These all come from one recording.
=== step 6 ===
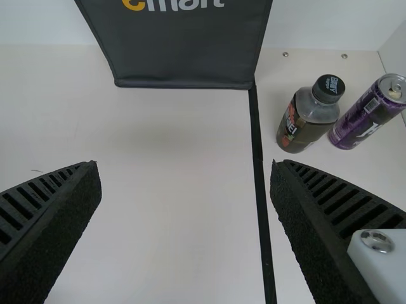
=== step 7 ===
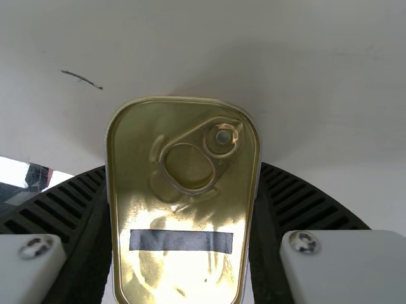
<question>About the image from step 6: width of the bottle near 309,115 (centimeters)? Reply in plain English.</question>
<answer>It's about 7.5 cm across.</answer>
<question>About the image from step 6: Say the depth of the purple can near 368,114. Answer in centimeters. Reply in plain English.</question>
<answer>The purple can near 368,114 sits about 39.2 cm away.</answer>
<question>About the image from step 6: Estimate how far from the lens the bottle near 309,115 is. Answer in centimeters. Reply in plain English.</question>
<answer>The camera is 37.4 cm from the bottle near 309,115.</answer>
